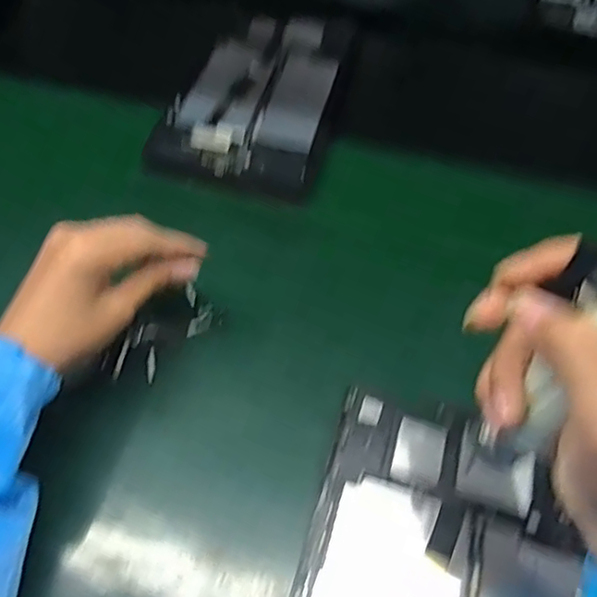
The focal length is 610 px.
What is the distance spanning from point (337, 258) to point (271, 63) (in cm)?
23.0

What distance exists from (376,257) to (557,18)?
393mm

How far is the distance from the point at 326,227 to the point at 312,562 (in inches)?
10.54

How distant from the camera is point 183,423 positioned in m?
0.470

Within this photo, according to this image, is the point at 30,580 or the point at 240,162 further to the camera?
the point at 240,162

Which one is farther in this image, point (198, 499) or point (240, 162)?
point (240, 162)

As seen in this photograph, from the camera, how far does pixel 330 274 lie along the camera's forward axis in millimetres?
520

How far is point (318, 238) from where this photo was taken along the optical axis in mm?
520

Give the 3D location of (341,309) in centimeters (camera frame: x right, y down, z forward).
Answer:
(3.6, 0.8, 52.0)

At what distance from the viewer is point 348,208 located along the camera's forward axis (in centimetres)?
52.3

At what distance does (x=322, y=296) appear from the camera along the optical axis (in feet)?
1.699

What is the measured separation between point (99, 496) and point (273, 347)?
0.169 m

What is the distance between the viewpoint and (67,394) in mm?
416

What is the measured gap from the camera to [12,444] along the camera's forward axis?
32.5 cm

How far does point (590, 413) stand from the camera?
21.4 centimetres

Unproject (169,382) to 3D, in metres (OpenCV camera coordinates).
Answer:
(-0.098, 0.063, 0.465)

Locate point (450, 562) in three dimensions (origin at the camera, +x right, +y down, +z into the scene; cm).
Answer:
(8.3, 14.3, 35.1)

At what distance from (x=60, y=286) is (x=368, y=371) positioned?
0.876 ft

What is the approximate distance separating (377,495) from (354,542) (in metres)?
0.030

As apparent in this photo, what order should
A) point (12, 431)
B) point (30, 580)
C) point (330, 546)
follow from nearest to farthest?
point (12, 431) < point (330, 546) < point (30, 580)

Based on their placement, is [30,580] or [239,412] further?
[239,412]

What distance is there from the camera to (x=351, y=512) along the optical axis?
368mm

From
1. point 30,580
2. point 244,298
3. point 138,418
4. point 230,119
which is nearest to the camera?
point 30,580
